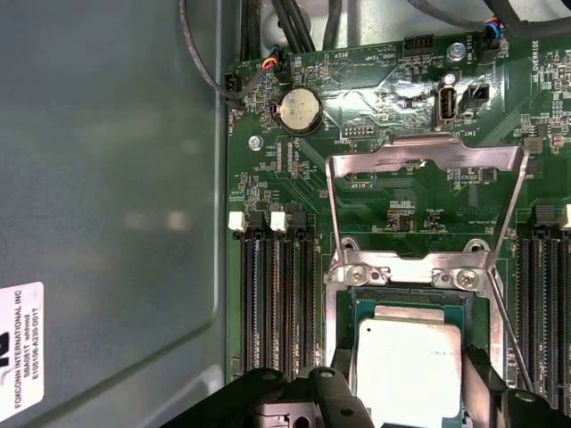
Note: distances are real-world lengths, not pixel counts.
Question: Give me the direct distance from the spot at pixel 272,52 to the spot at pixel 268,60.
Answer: 0.6 centimeters

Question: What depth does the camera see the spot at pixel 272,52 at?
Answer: 16.0 centimeters

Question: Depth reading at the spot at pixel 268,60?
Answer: 15.7 centimeters

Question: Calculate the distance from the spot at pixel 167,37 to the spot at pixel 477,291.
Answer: 16.5 centimeters

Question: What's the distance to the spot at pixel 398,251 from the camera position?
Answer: 16.0 centimeters

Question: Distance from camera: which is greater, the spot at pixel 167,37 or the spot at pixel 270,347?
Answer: the spot at pixel 270,347

